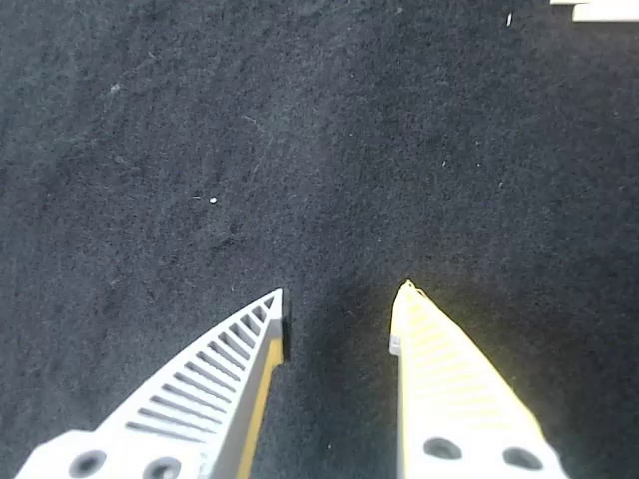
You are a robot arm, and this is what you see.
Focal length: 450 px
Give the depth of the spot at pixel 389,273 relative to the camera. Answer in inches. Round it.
6 inches
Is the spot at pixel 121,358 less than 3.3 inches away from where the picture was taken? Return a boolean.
false
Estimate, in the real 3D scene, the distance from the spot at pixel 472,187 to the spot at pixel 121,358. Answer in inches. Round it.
5 inches
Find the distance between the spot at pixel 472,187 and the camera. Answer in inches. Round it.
6 inches
